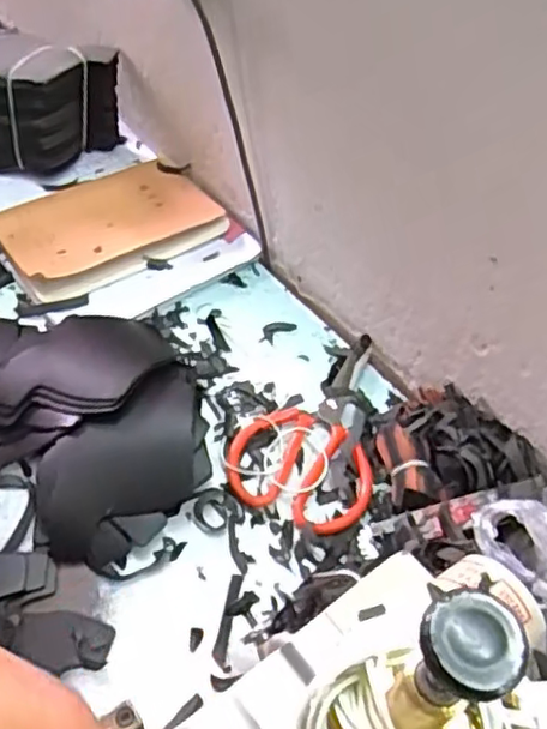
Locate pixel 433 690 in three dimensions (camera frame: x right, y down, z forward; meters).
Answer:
(0.038, 0.078, 0.183)

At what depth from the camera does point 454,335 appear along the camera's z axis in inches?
23.69

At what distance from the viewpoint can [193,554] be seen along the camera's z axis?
22.05 inches

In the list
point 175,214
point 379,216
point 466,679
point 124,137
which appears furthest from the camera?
point 124,137

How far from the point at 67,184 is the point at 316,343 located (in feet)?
1.057

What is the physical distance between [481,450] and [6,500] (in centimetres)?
36.3

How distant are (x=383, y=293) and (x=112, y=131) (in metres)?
0.375

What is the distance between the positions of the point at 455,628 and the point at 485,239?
1.316 ft

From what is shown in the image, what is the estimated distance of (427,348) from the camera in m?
0.635

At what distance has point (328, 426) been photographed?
63.3cm

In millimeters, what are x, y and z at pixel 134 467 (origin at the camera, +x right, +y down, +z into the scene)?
(-103, 76, 568)

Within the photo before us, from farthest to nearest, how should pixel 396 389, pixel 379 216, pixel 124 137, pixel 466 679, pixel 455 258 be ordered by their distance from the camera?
pixel 124 137
pixel 396 389
pixel 379 216
pixel 455 258
pixel 466 679

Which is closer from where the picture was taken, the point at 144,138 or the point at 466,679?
the point at 466,679

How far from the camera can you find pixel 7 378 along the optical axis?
1.995 ft

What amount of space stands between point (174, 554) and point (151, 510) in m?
0.036

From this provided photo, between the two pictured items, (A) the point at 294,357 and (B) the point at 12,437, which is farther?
(A) the point at 294,357

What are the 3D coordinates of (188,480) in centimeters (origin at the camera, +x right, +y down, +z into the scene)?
(-6.4, 8.7, 57.5)

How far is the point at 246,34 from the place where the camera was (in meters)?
0.634

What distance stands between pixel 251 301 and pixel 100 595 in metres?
0.304

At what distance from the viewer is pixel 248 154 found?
0.691 metres

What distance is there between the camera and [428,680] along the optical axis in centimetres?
18.4

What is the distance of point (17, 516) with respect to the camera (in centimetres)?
56.7

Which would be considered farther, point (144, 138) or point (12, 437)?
point (144, 138)
